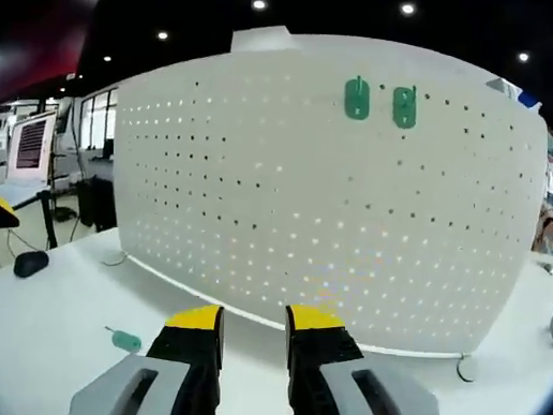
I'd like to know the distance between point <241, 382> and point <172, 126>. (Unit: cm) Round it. 35 cm
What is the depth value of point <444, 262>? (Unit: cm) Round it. 21 cm
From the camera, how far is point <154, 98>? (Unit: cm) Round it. 29 cm
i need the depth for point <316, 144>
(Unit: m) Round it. 0.23 m
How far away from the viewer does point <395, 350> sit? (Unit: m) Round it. 0.25 m
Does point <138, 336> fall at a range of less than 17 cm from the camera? No
